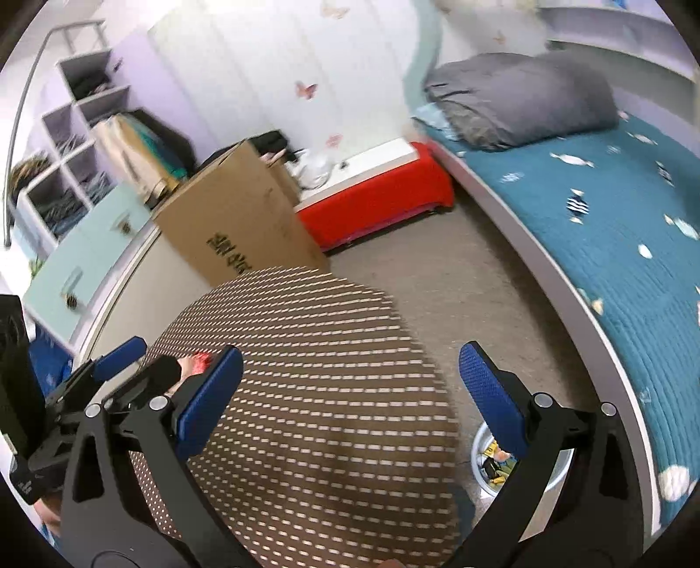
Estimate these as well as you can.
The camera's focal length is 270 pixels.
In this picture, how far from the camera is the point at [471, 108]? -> 82.7 centimetres.
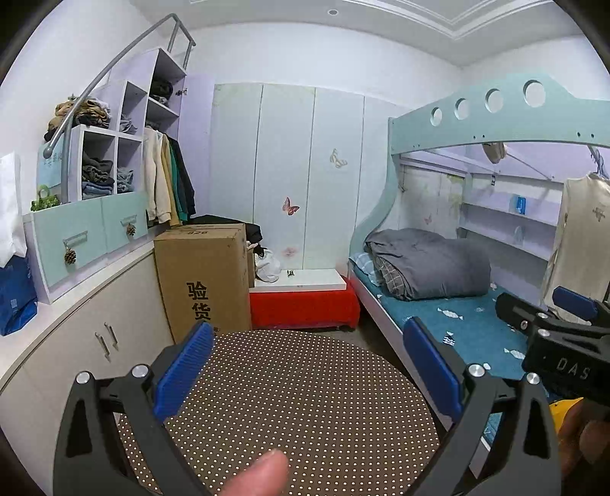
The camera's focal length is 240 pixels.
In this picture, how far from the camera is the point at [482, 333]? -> 89.6 centimetres.
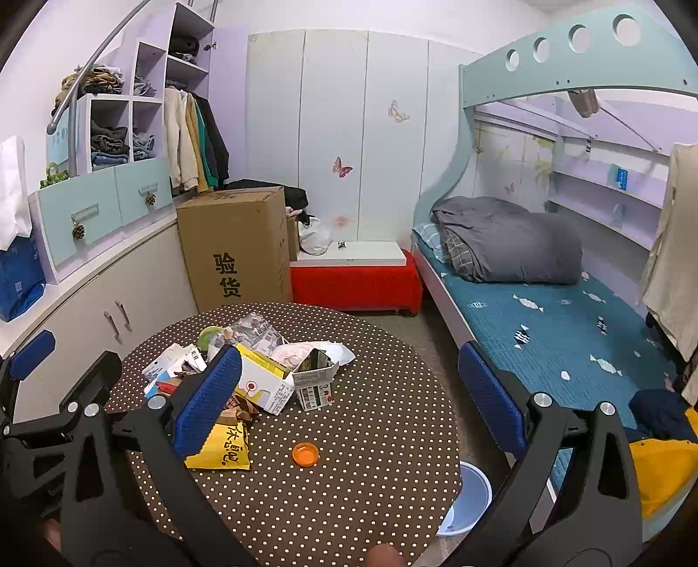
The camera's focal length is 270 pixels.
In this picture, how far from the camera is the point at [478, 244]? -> 123.0 centimetres.
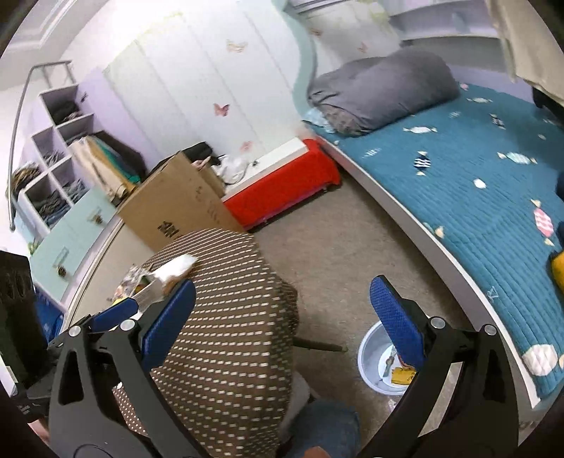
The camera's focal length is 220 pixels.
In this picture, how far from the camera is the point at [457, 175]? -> 52.2 centimetres.
